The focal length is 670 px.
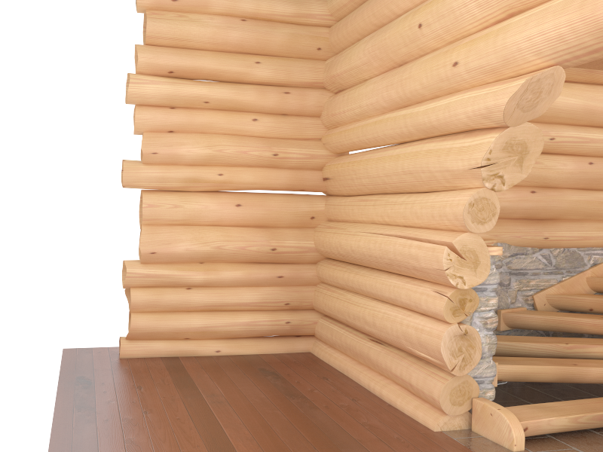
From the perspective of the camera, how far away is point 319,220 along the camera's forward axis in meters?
8.38

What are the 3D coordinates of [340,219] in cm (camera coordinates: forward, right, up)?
(798, 46, 8)

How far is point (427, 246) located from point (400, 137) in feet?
4.28

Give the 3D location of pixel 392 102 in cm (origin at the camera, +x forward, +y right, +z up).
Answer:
(648, 87, 118)

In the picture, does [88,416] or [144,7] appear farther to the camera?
[144,7]

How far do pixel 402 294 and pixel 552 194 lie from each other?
2.22 m

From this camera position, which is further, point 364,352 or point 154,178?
point 154,178

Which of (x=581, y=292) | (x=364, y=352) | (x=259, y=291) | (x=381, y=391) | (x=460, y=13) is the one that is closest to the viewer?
(x=460, y=13)

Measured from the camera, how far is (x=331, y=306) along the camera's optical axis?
7780mm

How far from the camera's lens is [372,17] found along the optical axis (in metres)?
7.04

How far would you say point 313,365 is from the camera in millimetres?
7631

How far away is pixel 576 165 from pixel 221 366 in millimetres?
4422

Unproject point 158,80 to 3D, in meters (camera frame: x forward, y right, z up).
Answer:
(7.59, -1.63, 1.66)

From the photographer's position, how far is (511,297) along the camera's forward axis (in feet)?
23.5

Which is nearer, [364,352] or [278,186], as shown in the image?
[364,352]

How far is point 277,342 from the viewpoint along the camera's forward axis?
8283 millimetres

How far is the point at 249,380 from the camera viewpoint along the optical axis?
22.5 ft

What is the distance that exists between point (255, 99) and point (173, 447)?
14.4 ft

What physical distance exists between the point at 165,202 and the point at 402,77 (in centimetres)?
318

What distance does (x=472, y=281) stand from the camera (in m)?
5.45

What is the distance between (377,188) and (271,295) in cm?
210

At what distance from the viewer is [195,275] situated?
7.87 m

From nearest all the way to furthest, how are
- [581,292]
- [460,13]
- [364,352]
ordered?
[460,13], [364,352], [581,292]
